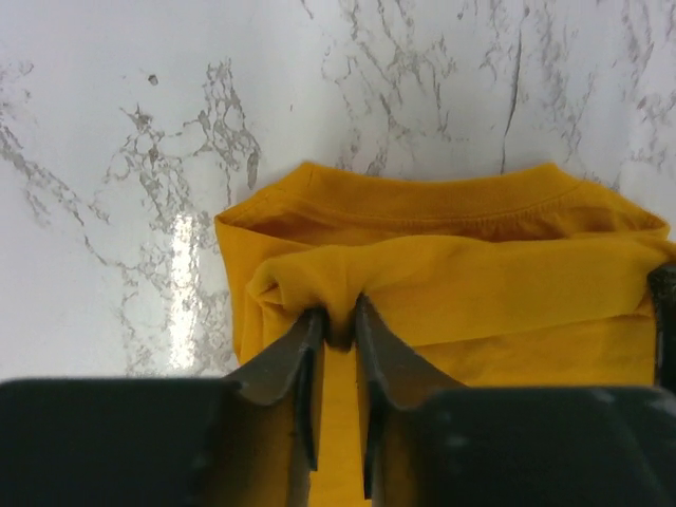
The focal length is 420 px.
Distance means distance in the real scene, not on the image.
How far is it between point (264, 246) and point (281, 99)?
7.4 centimetres

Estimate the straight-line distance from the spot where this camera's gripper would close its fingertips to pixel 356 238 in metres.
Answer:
0.07

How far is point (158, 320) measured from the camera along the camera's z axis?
0.22 meters

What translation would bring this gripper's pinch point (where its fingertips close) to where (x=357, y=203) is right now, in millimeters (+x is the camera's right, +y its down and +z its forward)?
(9, -45, 65)

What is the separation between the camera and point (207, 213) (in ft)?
0.69

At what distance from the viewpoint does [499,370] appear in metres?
0.21

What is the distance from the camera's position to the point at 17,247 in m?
0.20

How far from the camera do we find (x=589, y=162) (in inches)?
9.29

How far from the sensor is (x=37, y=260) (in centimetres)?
20.4

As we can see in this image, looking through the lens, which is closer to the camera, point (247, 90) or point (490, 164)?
point (247, 90)

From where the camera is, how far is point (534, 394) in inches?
1.32

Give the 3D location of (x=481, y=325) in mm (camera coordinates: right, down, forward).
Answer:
(64, 33, 192)

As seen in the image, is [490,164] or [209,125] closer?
[209,125]

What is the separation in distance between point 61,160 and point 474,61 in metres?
0.21

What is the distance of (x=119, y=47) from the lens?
0.19 metres

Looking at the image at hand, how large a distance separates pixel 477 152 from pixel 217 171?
139 mm

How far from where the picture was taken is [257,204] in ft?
0.68

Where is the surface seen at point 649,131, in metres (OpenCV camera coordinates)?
(0.177, -0.072, 0.238)

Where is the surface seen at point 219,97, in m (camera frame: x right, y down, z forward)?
(-0.061, -0.077, 0.202)

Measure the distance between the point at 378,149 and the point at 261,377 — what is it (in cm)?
16.2

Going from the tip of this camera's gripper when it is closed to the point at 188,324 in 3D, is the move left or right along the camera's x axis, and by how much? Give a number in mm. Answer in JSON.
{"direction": "left", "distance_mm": 81}

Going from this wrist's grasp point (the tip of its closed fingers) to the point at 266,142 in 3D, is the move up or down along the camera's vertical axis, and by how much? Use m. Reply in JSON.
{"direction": "up", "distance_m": 0.076}

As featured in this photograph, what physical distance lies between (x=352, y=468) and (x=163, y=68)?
0.22m

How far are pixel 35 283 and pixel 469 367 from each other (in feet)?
0.73
